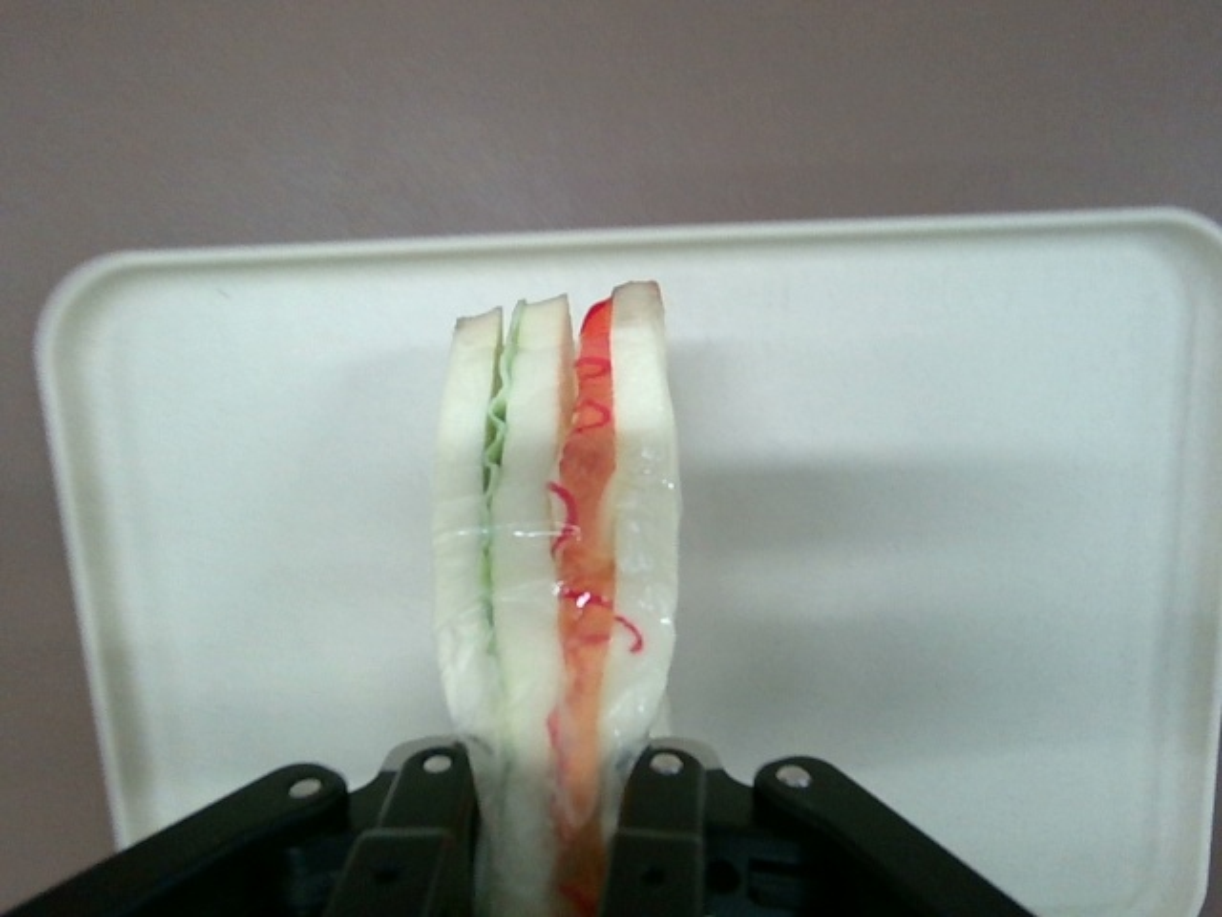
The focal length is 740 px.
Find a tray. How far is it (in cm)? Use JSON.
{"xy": [948, 421], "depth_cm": 25.1}
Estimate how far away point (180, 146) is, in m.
0.231
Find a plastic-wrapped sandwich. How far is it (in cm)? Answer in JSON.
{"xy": [558, 459], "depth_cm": 13.1}
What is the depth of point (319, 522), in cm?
24.9
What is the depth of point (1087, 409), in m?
0.252
